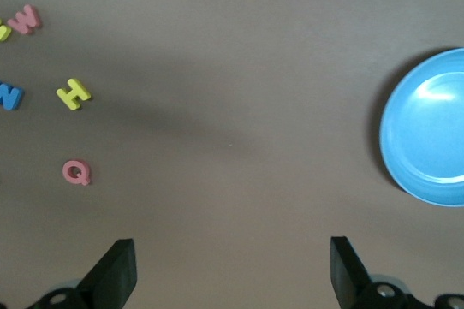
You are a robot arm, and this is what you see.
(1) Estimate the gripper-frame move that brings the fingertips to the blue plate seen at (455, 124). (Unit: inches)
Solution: 10.4 right, 1.0 up, 9.9 forward
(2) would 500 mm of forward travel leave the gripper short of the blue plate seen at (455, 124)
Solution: No
